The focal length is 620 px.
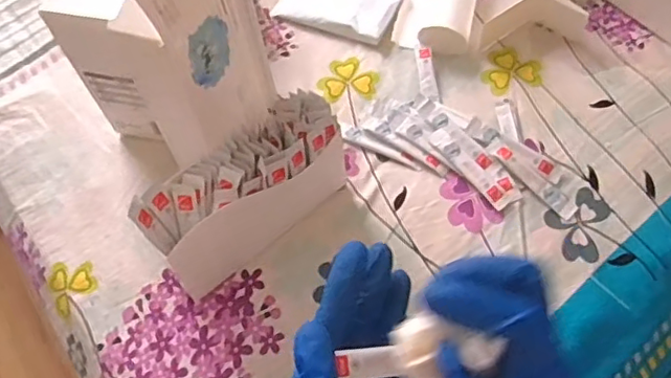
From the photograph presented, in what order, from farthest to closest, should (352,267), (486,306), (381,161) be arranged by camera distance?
(381,161) > (352,267) > (486,306)

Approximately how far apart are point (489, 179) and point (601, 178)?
0.106 m

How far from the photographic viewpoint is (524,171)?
1.794 ft

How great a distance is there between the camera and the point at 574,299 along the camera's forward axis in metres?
0.501

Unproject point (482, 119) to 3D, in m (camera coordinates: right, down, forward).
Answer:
(0.141, -0.067, 0.583)

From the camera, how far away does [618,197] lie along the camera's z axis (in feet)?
1.765

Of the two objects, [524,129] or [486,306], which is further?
[524,129]

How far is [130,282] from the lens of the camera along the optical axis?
551 millimetres

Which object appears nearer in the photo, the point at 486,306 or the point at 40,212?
the point at 486,306

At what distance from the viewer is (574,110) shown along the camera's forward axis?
1.932ft

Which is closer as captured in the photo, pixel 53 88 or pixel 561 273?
pixel 561 273

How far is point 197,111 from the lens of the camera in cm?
48.7

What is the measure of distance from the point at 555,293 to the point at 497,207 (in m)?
0.089

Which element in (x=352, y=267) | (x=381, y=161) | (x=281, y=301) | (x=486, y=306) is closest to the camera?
(x=486, y=306)

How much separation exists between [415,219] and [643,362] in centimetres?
22.8

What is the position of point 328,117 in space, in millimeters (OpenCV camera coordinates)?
(-5, -56, 489)

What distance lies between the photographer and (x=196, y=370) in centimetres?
49.6

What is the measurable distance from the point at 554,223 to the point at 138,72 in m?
0.362

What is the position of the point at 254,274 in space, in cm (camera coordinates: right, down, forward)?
(-6.5, 7.0, 51.7)

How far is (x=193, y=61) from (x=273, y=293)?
0.190 m

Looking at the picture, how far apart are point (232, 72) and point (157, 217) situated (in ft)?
0.447

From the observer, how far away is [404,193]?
0.556 metres

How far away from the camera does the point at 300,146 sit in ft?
1.557
